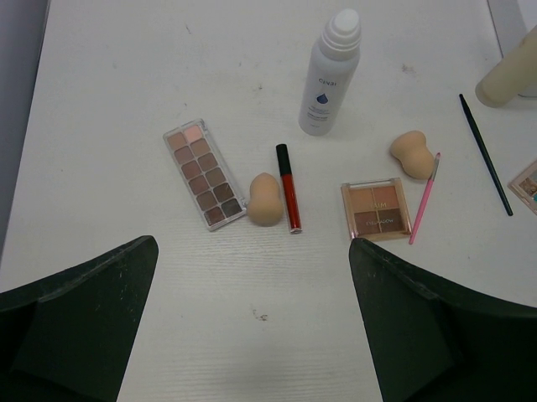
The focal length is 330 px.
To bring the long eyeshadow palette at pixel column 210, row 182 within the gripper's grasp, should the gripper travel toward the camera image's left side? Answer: Yes
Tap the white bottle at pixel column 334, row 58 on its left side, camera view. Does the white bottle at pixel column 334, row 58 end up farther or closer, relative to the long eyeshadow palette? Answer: Farther
